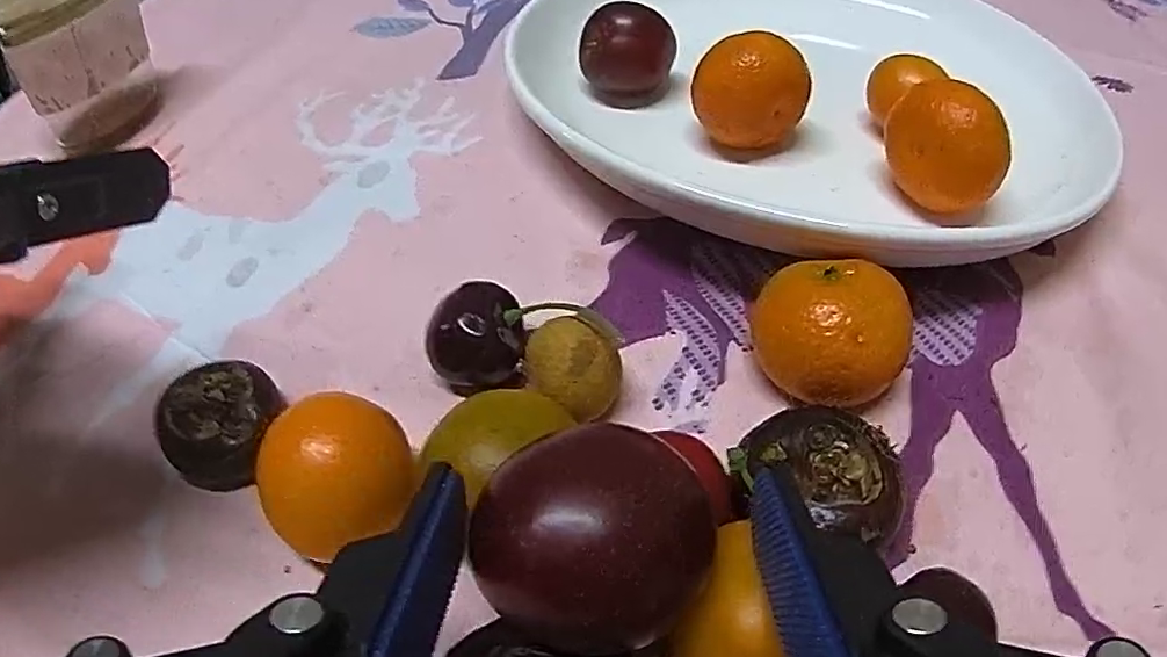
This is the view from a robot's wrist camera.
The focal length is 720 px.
If a marble started at the plate at x=816, y=217 and rolled straight toward the right edge of the photo, would it cross the photo's centre line? no
Where should a robot be, left or right of the plate at x=816, y=217, to push it away from the side edge of the picture it's nearest? right
